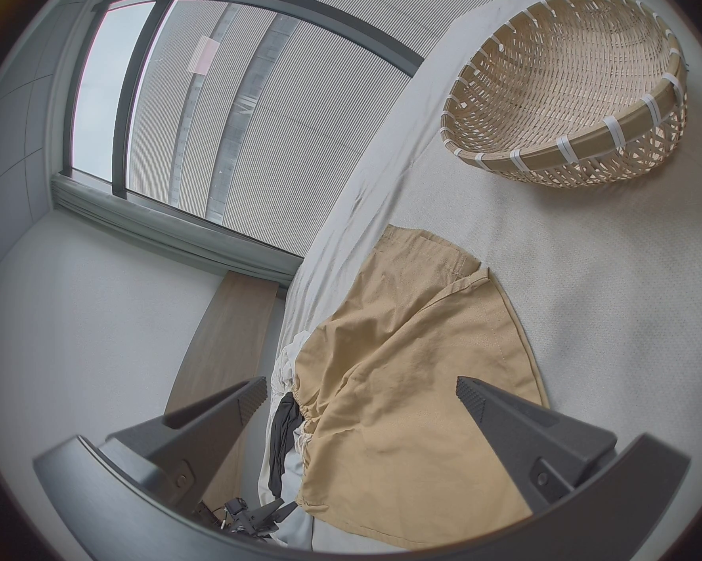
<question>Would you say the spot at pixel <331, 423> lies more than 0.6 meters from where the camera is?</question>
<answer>nope</answer>
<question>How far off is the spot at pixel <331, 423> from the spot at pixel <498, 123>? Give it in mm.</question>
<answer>approx 480 millimeters</answer>
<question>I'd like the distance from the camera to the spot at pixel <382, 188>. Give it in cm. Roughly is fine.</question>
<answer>I'd estimate 49 centimeters.</answer>
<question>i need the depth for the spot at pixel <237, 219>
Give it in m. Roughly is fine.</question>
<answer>Depth: 1.25 meters.</answer>
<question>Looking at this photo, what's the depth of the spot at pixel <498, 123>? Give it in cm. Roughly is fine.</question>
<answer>The camera is 17 centimeters from the spot at pixel <498, 123>.</answer>
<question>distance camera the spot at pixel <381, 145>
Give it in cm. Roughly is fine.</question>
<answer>About 67 centimeters from the camera.</answer>
